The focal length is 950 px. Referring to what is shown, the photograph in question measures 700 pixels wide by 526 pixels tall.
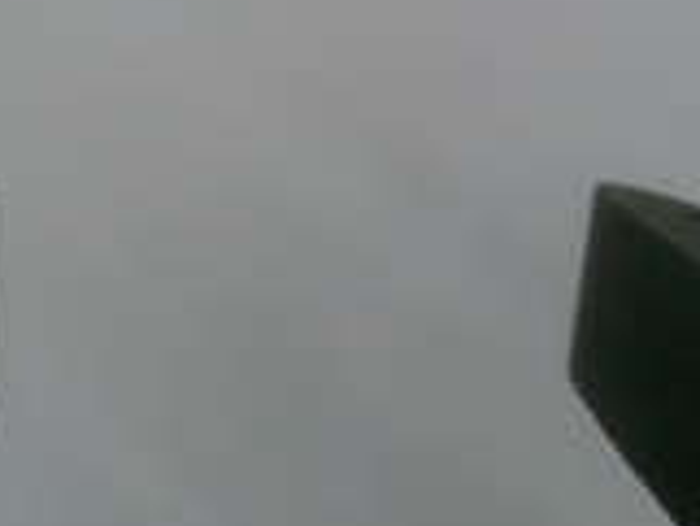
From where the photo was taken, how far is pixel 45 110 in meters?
0.230

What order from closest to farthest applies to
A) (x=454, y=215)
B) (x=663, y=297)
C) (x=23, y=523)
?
(x=663, y=297), (x=23, y=523), (x=454, y=215)

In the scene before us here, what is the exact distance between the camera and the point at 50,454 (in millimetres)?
196

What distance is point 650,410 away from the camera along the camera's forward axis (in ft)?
0.309

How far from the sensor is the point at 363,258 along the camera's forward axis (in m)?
0.230

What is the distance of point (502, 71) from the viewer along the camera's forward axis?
262 millimetres

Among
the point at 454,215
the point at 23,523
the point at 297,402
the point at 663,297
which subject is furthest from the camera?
the point at 454,215

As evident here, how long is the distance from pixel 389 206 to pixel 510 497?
0.236 feet

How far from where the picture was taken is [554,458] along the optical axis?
21.8 centimetres

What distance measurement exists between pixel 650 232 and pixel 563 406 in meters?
0.136

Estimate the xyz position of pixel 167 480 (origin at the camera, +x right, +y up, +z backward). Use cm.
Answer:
(-3.9, -4.5, -19.9)

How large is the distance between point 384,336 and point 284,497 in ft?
0.143

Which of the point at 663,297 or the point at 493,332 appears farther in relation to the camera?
the point at 493,332

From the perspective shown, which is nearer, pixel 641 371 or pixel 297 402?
pixel 641 371

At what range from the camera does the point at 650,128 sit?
26.3 cm

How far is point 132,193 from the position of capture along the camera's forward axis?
22.5cm

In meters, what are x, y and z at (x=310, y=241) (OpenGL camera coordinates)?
(-0.010, 0.005, -0.229)

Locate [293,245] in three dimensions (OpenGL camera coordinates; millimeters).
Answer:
(-14, 4, -228)

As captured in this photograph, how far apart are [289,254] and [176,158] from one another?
37 millimetres

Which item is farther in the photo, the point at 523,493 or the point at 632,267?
the point at 523,493

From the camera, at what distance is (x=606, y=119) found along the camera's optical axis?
10.30 inches

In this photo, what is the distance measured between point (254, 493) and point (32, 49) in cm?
12.7

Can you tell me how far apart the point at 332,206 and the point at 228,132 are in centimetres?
3.3
